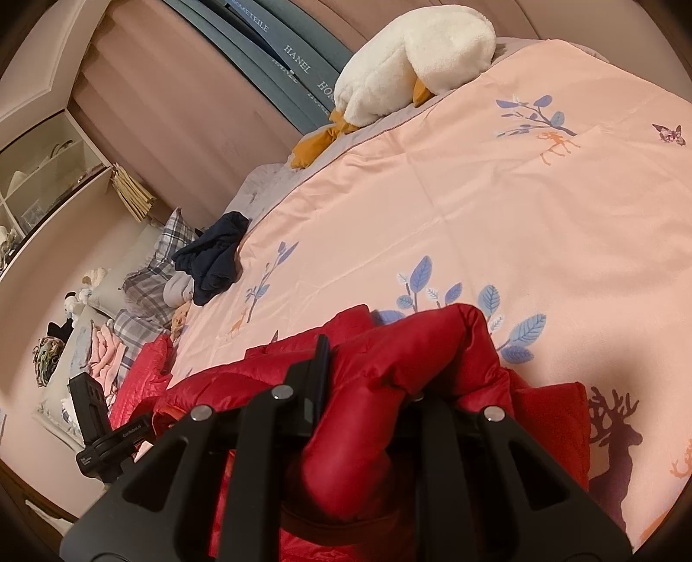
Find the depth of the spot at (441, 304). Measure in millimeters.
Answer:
213 millimeters
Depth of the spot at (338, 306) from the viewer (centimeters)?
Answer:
31.4 centimeters
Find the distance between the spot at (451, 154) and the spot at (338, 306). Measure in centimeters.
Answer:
28.3 centimeters
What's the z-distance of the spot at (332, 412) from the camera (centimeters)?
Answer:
6.8 centimeters
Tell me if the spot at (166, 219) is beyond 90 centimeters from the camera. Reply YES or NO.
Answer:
YES
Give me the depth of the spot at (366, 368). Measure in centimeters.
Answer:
7.5 centimeters
